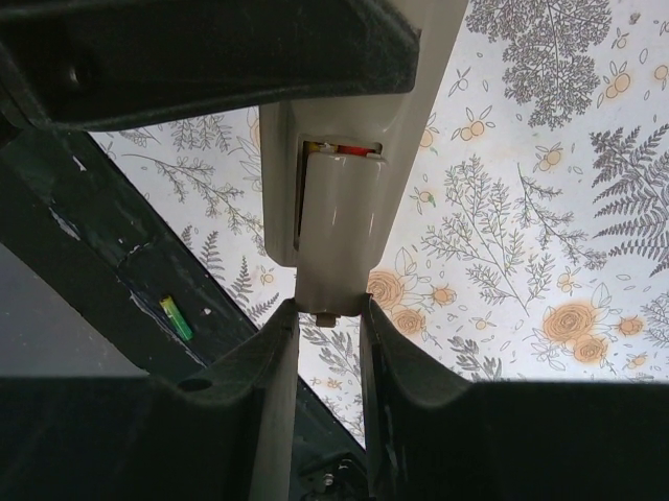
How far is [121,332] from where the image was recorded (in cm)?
36.3

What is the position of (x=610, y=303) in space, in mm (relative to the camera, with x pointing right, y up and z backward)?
(236, -41, -347)

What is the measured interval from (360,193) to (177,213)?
22.2cm

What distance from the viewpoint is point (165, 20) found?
0.266ft

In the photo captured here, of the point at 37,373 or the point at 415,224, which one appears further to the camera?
the point at 37,373

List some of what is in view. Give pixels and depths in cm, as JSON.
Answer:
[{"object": "green battery", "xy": [176, 316], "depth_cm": 35.1}, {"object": "grey battery cover", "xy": [335, 224], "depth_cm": 13.2}, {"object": "black rail", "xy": [124, 282], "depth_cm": 33.9}, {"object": "red battery", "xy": [354, 148], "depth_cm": 12.6}]

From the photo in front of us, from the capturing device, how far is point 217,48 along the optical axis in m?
0.086

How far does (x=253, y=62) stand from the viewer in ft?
0.289

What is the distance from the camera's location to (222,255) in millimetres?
327

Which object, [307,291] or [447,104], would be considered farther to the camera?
[447,104]

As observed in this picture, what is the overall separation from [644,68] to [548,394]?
0.322 meters

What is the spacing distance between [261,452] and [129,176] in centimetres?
28.2

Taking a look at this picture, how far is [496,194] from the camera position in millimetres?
303

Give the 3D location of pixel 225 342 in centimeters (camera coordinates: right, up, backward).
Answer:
(-9.9, -7.9, -37.0)

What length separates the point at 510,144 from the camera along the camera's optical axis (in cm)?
28.5

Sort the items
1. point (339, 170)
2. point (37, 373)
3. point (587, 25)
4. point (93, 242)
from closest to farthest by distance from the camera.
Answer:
point (339, 170), point (587, 25), point (93, 242), point (37, 373)

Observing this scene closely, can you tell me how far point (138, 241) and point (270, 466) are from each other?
29.0 centimetres

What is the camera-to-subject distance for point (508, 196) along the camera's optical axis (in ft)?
0.995
